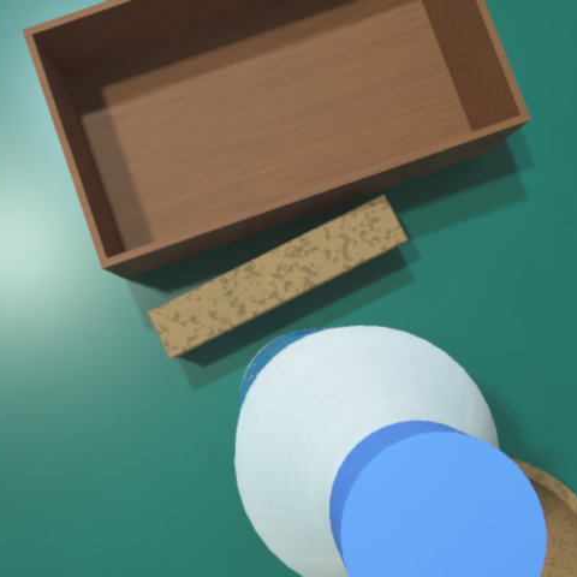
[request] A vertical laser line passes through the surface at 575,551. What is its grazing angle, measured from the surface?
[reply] 37°
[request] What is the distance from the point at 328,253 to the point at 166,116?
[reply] 10.0 centimetres
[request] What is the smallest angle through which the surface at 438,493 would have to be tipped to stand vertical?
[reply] 90°
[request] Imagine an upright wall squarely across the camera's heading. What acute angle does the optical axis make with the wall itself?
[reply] 6°
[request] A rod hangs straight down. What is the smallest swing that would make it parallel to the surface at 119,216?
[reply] 90°
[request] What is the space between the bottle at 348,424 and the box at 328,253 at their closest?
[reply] 1.2 centimetres
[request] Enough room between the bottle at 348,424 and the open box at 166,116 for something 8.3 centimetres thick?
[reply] Nope
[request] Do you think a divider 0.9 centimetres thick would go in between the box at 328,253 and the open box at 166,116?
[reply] Nope
